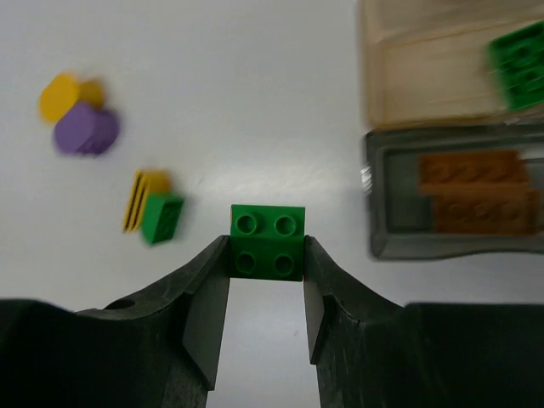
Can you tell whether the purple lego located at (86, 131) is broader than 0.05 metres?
yes
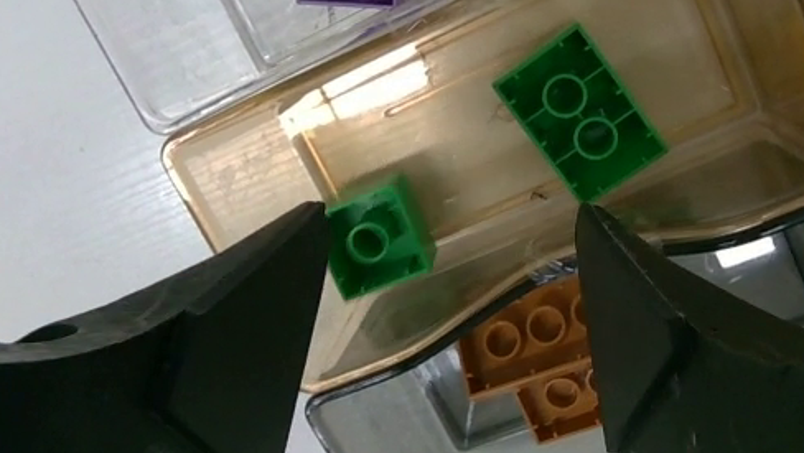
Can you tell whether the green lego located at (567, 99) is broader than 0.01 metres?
yes
